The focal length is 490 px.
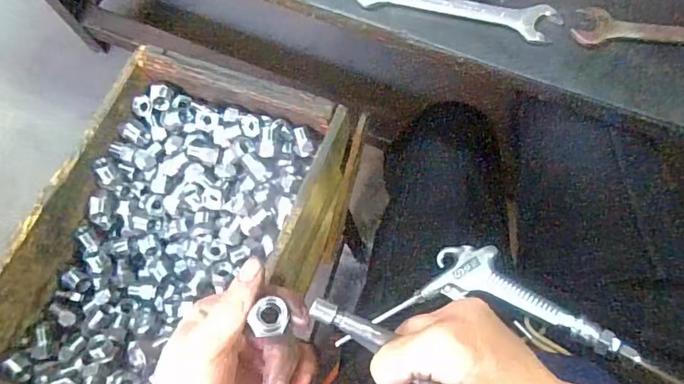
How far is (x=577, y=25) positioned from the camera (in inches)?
15.62

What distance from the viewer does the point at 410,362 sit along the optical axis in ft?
0.772

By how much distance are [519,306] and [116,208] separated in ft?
1.340

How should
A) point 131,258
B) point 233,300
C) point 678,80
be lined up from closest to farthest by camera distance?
point 233,300 → point 678,80 → point 131,258

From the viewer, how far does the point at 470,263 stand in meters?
0.447

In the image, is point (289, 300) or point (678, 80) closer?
point (289, 300)

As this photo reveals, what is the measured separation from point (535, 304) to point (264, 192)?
0.271 meters

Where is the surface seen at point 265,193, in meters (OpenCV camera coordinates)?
(-0.074, 0.001, 0.484)

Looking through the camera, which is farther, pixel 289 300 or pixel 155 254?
pixel 155 254

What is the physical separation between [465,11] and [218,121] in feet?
0.869

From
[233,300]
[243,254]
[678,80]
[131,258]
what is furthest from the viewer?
[131,258]

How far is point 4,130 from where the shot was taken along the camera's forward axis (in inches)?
55.38

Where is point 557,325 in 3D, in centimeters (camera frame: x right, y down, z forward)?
(17.9, 11.0, 39.4)

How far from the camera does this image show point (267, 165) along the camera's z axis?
49.6cm

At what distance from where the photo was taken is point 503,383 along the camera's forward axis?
0.225 m

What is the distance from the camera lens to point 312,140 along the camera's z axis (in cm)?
48.5

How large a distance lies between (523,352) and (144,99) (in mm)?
442

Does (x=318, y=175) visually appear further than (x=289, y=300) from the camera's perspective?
Yes

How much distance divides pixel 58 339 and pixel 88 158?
0.177 m

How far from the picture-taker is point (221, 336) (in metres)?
0.278

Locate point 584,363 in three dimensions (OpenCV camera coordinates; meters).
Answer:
(0.195, 0.138, 0.382)

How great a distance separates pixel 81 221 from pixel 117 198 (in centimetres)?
4.0

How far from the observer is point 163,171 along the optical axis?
0.516 metres
